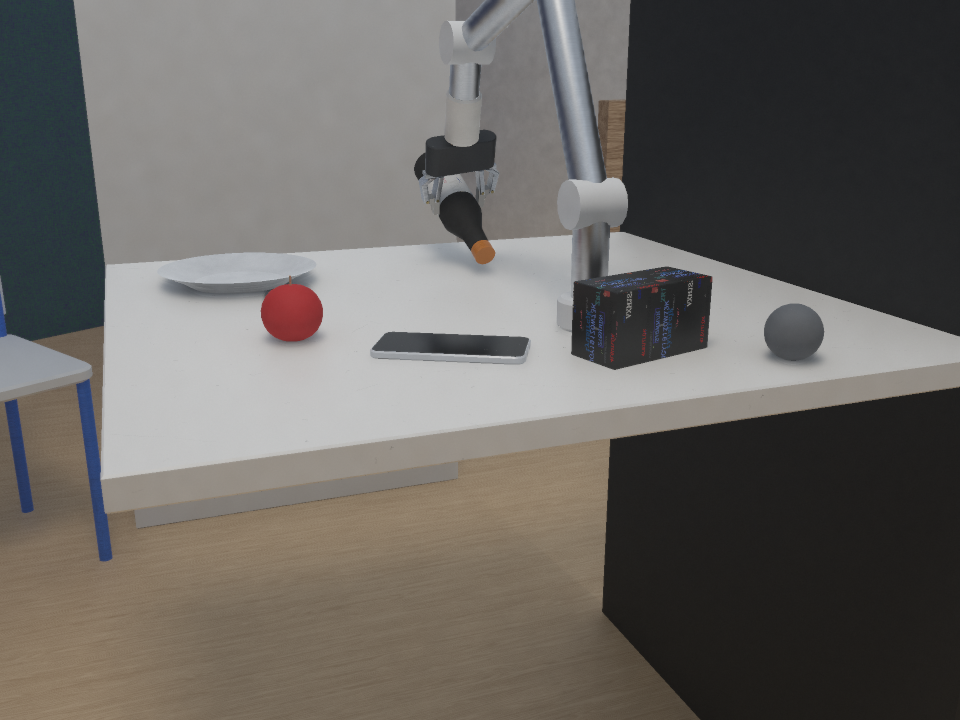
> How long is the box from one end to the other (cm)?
14.6 cm
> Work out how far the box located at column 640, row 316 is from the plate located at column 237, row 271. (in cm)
65.5 cm
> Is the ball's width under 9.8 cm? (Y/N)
Y
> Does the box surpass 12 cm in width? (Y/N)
N
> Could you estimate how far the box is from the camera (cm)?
89.8 cm
